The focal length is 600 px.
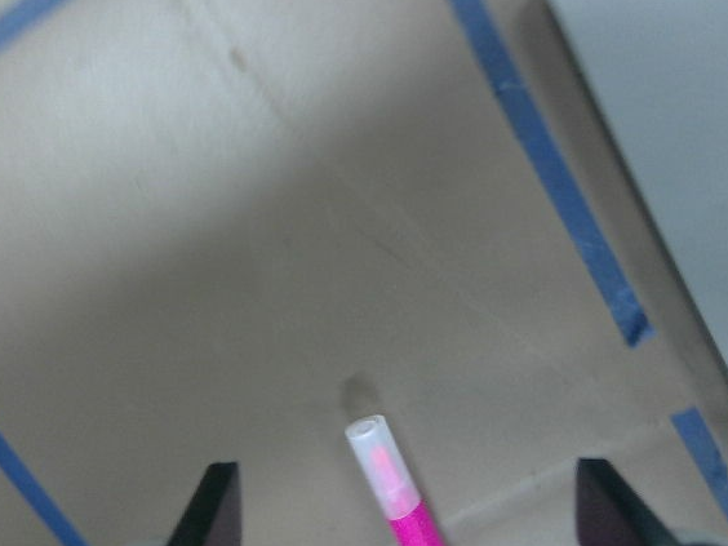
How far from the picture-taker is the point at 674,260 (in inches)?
7.97

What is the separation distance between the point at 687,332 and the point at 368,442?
0.404 ft

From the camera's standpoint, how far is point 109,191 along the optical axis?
221mm

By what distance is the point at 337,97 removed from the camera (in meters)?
0.207

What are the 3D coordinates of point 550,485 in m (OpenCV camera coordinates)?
(0.073, 0.083, 0.235)

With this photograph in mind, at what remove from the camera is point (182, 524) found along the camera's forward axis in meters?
0.119

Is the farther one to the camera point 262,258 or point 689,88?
point 262,258

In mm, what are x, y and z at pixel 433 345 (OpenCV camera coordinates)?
(26, 27, 225)

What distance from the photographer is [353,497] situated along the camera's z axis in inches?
9.55

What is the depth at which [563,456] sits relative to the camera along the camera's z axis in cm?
23.2

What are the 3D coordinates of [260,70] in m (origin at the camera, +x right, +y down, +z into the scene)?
(-0.036, -0.071, 0.207)

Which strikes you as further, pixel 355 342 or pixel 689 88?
pixel 355 342

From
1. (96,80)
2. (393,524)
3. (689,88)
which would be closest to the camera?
(689,88)

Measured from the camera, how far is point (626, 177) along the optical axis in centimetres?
20.3

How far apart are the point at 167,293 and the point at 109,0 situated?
4.16 inches

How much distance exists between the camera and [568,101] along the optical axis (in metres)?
0.201

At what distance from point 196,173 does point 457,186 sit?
0.309ft

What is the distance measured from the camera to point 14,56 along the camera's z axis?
21.1 centimetres

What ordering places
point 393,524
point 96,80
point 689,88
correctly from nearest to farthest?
point 689,88 → point 96,80 → point 393,524

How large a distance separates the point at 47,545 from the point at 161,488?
62 mm

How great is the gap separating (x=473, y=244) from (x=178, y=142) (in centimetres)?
11.2

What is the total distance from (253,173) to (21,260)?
3.87 inches

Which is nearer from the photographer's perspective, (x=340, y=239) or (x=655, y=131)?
(x=655, y=131)
